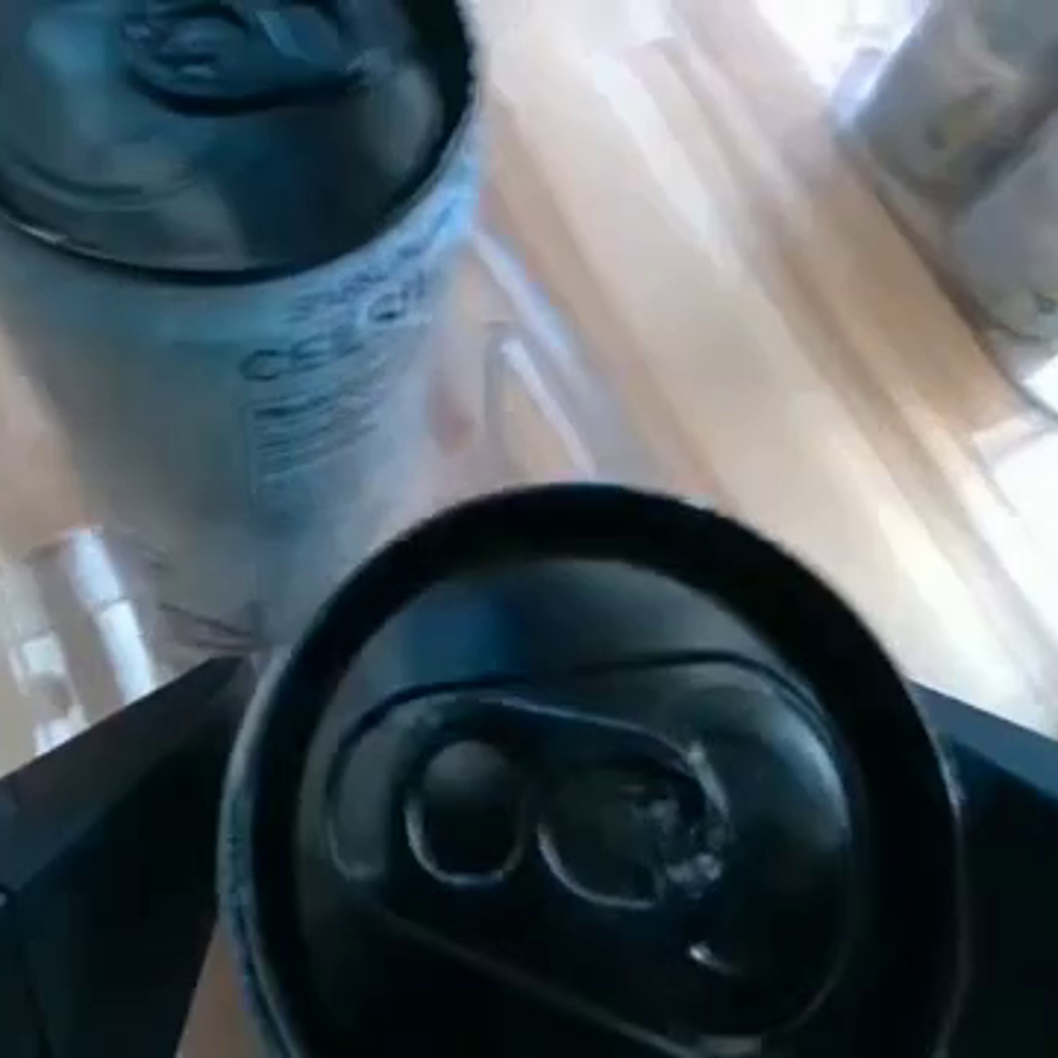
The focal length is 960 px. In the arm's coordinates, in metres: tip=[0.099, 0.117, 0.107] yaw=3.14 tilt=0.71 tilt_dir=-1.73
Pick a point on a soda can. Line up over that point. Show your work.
Soda can: pixel (991, 60)
Going straight down, the gripper lands at: (543, 690)
Gap right in the picture ~ 0.157 m
Gap up in the picture ~ 0.199 m
Picture right, in the arm's axes = (cos(yaw), sin(yaw)) = (cos(3.14), sin(3.14)) = (-1.000, 0.002)
Picture up, in the arm's axes = (-sin(yaw), cos(yaw)) = (-0.002, -1.000)
Move = gap right * picture right + gap up * picture up = 0.157 * (-1.000, 0.002) + 0.199 * (-0.002, -1.000) = (-0.157, -0.199) m
Goal = tip + move = (0.099, 0.117) + (-0.157, -0.199) = (-0.058, -0.082) m
Distance to move = sqrt((-0.157)**2 + (-0.199)**2) = 0.253 m
Already lined up (within 0.02 m)? 0.253 >= 0.02, so no
